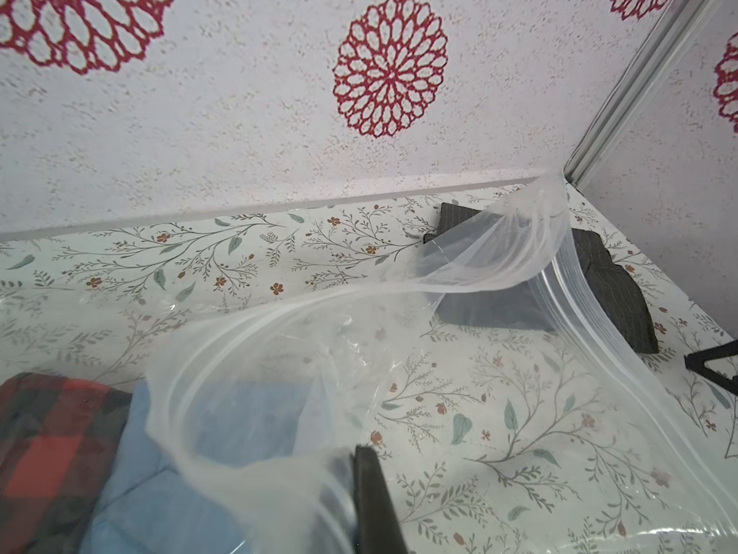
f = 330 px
Could you estimate how far the spot at <514, 349> is from the camera (metres)? 0.40 m.
Tell me how far it is between the spot at <79, 344> and the spot at <472, 55>. (in metres) 0.58 m.
what is distance of the spot at <109, 516> to the camera
(in metres) 0.25 m.
please estimate depth for the spot at <443, 40>
(in metres) 0.44 m.
